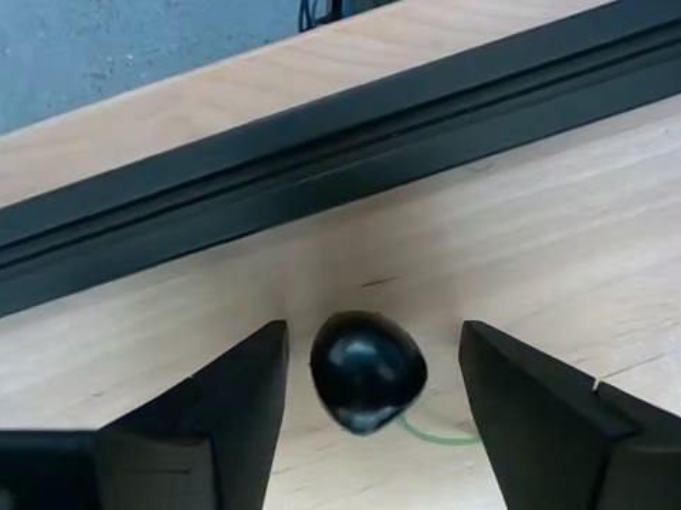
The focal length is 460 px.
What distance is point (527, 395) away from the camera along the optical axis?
76mm

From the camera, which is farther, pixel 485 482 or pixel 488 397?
pixel 485 482

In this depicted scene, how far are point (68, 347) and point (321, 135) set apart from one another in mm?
77

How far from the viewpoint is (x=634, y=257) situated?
11.2 cm

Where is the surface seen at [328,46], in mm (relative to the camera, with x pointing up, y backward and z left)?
(46, -101, 3)

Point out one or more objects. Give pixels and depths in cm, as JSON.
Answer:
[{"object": "black rail", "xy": [287, 156], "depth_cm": 9.7}]

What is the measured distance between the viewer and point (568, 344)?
0.373 feet

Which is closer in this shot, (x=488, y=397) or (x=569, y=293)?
(x=488, y=397)

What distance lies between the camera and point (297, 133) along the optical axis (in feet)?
0.312

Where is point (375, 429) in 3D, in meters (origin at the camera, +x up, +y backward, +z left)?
(-0.038, -0.099, -0.007)

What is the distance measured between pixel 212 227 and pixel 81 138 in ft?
0.122

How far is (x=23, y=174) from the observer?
0.324 ft

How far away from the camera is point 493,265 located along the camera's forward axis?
4.33 inches

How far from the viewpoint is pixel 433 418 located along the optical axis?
114 mm

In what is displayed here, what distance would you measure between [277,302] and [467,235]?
0.047m

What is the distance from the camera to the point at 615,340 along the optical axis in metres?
0.114

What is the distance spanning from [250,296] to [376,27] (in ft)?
0.219

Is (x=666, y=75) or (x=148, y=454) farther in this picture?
(x=666, y=75)
